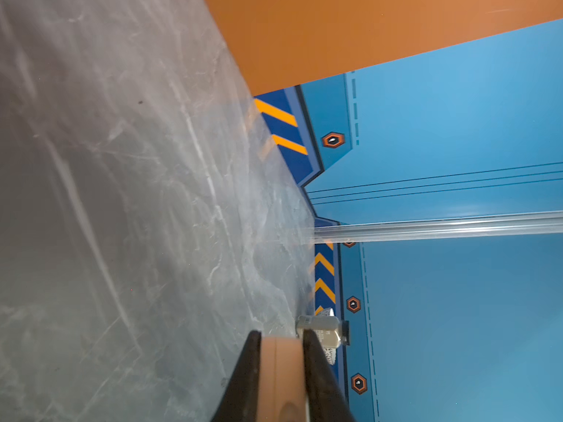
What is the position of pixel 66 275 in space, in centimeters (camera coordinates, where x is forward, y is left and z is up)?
(12.7, 11.0, -3.1)

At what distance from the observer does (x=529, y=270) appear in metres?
0.68

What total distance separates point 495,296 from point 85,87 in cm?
93.6

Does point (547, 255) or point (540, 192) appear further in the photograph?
point (547, 255)

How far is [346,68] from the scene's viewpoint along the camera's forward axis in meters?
0.33

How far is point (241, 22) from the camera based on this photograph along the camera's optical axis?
11.29 inches

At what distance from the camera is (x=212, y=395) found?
0.775ft

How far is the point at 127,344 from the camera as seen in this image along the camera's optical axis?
0.16 meters

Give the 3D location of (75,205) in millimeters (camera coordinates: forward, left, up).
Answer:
(133, 110, 3)

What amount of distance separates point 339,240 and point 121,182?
775mm

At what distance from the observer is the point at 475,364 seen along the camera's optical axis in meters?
0.65

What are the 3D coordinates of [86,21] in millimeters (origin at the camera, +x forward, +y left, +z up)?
(144, 115, 105)

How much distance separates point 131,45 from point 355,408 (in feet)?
2.84

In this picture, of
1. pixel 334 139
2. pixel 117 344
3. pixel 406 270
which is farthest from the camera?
pixel 406 270

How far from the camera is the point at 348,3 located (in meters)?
0.26

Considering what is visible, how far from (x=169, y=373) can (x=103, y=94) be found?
7.34 inches

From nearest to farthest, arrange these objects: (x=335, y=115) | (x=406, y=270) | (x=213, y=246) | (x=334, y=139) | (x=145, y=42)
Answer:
1. (x=145, y=42)
2. (x=213, y=246)
3. (x=335, y=115)
4. (x=334, y=139)
5. (x=406, y=270)

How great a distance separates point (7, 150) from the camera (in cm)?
10.8

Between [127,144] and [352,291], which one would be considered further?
[352,291]

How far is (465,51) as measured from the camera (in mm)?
306

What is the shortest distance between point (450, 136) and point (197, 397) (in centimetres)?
52.5

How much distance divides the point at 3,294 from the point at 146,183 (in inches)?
3.61

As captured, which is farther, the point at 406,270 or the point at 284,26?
the point at 406,270
